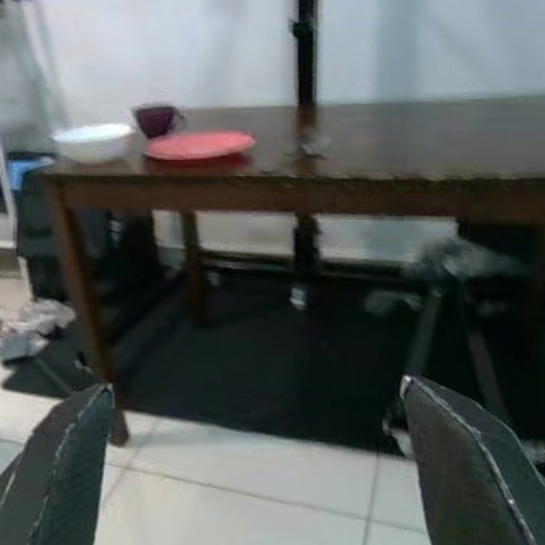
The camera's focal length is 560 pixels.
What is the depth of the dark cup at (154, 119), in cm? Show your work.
True size ≈ 9.7 cm
Endpoints: (138, 125), (179, 111)
Size in pixels = sqrt((179 - 138)^2 + (125 - 111)^2) = 43 px
Depth = focal length * true size / size in pixels = 560 * 9.7 / 43 = 126.3 cm
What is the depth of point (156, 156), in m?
1.065
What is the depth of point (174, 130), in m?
1.239
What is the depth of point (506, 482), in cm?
7.6
